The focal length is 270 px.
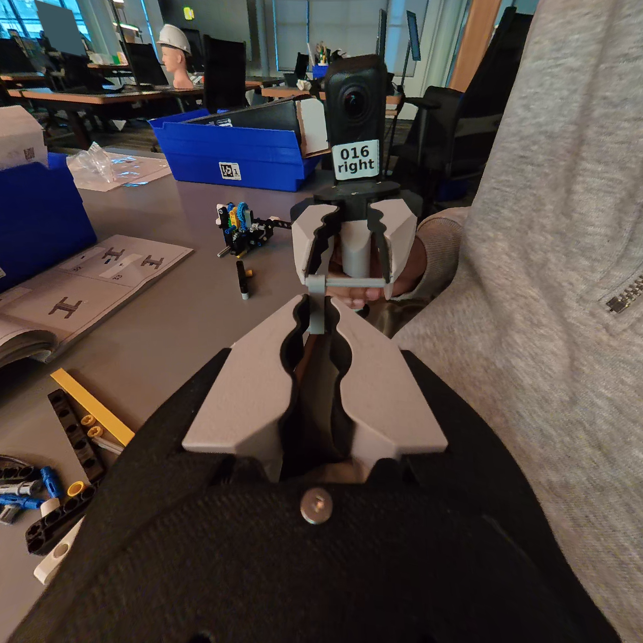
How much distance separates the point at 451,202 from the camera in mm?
2089

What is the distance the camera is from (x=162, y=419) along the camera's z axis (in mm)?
70

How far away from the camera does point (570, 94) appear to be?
0.14m

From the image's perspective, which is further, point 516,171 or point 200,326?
point 200,326

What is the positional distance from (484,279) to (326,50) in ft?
9.22

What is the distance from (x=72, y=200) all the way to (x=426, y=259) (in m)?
0.42

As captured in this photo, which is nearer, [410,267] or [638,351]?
[638,351]

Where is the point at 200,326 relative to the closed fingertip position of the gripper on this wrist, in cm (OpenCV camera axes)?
(-11.6, 1.9, 10.6)

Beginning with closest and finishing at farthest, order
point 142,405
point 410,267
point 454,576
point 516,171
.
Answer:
point 454,576, point 516,171, point 142,405, point 410,267

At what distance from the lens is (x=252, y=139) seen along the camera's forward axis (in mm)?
477

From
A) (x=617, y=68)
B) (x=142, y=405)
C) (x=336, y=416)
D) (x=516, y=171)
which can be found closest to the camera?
(x=336, y=416)

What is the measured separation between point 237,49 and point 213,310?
2780 mm

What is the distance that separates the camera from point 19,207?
0.28m

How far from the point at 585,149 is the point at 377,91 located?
135 millimetres

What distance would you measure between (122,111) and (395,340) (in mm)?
2820

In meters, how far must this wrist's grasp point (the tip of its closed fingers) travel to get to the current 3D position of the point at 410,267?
0.14

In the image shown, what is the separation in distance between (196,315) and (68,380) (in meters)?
0.11

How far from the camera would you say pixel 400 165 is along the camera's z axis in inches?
72.37

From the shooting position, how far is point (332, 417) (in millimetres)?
84

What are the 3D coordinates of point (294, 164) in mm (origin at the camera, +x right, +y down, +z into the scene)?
(-49, -289, 496)

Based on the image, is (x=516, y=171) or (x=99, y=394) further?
(x=99, y=394)

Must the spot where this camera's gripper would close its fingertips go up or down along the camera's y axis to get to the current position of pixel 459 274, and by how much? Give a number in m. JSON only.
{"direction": "up", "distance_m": 0.027}

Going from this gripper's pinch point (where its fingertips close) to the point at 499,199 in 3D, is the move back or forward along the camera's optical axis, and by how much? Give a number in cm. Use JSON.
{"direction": "forward", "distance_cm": 3.7}

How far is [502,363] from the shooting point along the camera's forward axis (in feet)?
0.52

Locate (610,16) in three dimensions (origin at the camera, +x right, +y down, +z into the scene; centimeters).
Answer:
(13.9, -14.6, 13.0)

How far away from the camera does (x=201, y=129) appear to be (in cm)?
48.2

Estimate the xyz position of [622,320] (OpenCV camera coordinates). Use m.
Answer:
(0.125, 0.000, 0.112)
